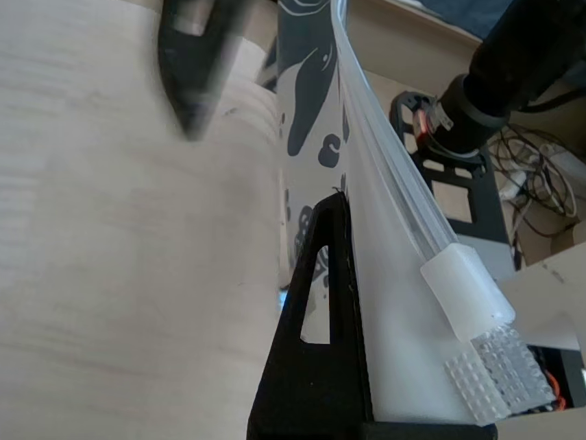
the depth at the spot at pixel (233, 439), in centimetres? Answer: Close to 19.6 cm.
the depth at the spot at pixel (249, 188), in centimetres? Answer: Close to 26.0 cm.
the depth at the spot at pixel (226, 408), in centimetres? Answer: Close to 20.1 cm.
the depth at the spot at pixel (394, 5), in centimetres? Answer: Close to 124.0 cm.
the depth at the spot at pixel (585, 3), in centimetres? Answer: Close to 38.5 cm.
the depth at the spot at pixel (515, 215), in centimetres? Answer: Close to 150.2 cm.
